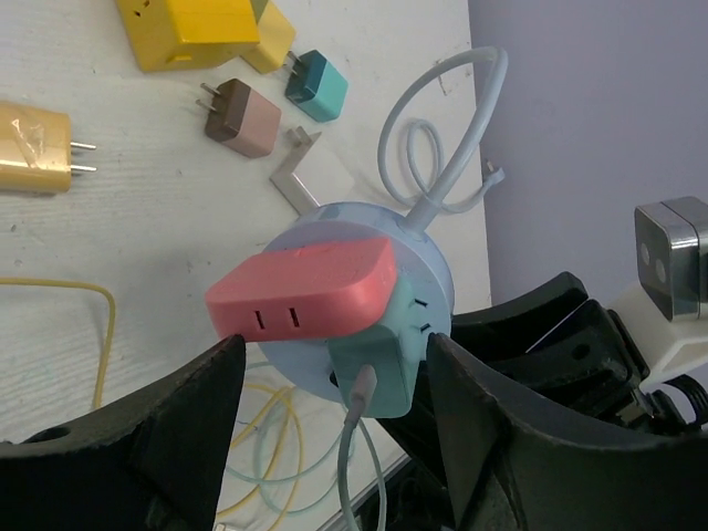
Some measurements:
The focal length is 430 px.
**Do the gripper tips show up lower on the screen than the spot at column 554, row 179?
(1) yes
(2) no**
1

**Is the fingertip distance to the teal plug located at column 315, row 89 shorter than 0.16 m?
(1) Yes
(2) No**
2

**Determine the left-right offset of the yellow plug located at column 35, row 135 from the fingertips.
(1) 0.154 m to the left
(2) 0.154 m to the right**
1

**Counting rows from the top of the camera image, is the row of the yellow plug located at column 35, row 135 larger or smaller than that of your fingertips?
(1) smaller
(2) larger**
1

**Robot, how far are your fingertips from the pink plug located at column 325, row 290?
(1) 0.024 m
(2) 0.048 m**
1

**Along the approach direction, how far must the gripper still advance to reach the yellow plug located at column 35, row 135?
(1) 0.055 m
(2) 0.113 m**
2

